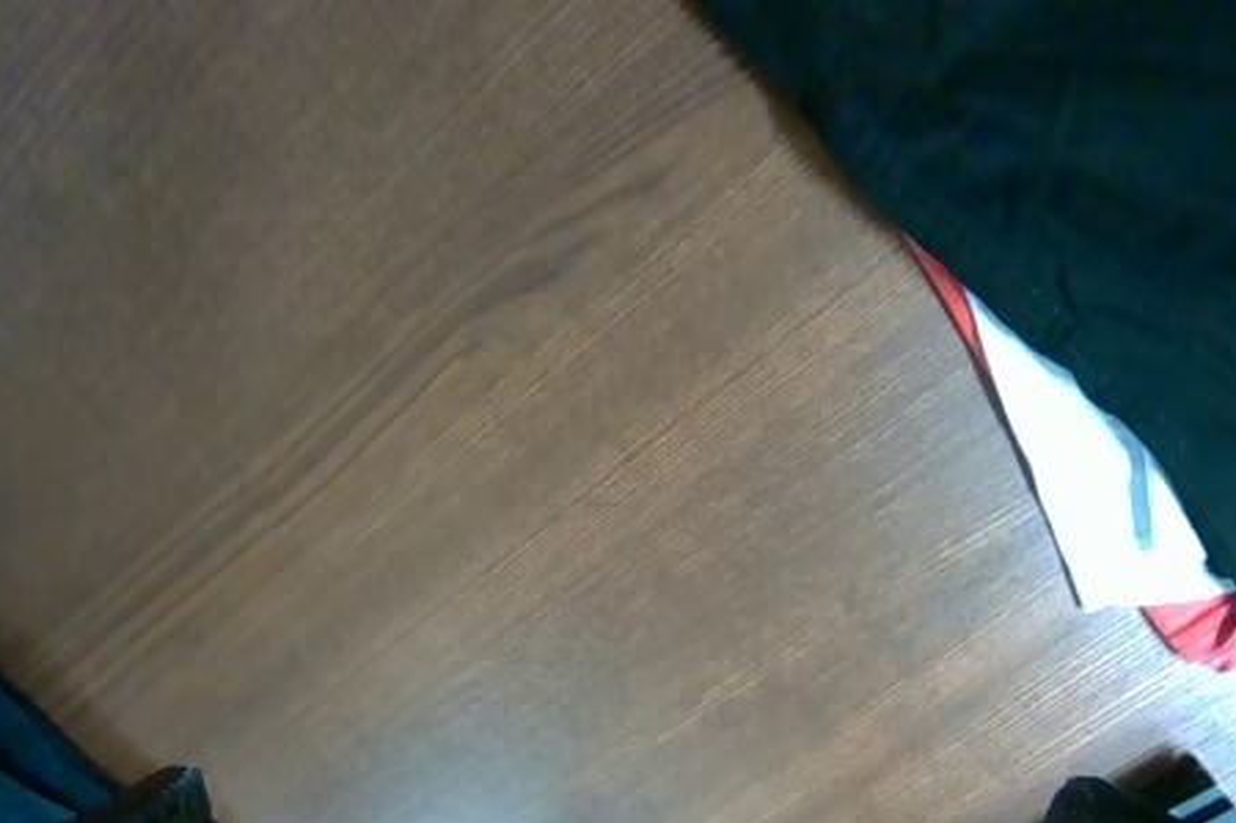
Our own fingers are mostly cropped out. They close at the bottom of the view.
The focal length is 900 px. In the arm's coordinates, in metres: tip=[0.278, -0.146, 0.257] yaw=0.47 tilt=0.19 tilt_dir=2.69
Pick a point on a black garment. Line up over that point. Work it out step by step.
Black garment: pixel (1201, 180)
Spot straight below the gripper: (711, 394)
Offset right in the image: about 0.159 m
Offset up in the image: about 0.079 m
Image right, in the arm's axes = (cos(yaw), sin(yaw)) = (cos(0.47), sin(0.47)) = (0.892, 0.453)
Image up, in the arm's axes = (-sin(yaw), cos(yaw)) = (-0.453, 0.892)
Move = offset right * image right + offset up * image up = 0.159 * (0.892, 0.453) + 0.079 * (-0.453, 0.892) = (0.106, 0.142) m
Goal = tip + move = (0.278, -0.146) + (0.106, 0.142) = (0.384, -0.004) m
Distance to move = sqrt(0.106^2 + 0.142^2) = 0.177 m
Lined up to begin with (within 0.02 m)? 0.177 >= 0.02, so no
